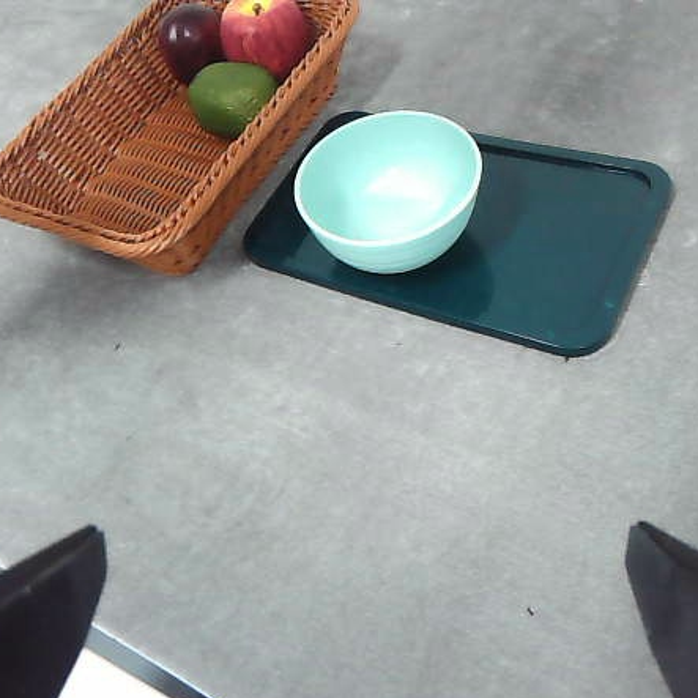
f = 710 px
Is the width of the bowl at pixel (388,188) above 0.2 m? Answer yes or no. no
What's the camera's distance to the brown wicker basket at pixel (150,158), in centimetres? 59.1
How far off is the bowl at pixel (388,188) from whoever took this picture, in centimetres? 50.3
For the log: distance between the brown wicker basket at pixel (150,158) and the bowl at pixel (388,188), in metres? 0.218
